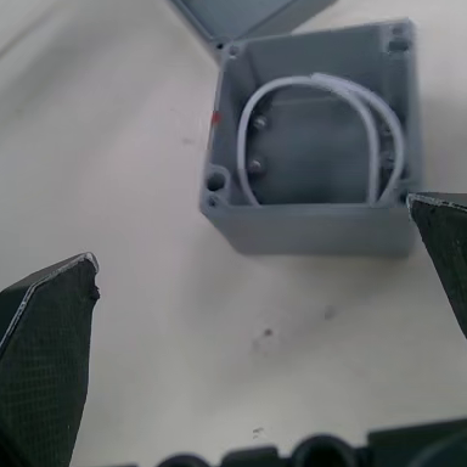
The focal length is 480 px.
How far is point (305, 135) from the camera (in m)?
0.194
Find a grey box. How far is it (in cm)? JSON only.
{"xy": [307, 141], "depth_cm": 19.3}
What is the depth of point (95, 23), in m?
0.293
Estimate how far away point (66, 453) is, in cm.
7.9
